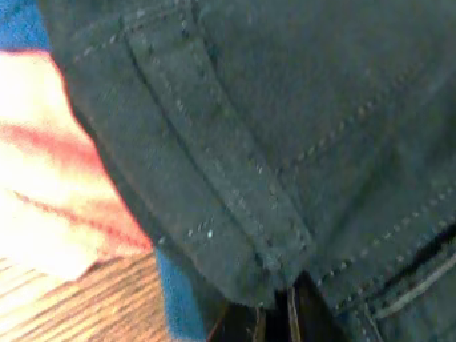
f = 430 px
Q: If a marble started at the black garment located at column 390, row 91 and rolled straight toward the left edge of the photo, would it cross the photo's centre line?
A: yes
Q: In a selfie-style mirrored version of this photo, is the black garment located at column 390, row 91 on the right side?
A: no
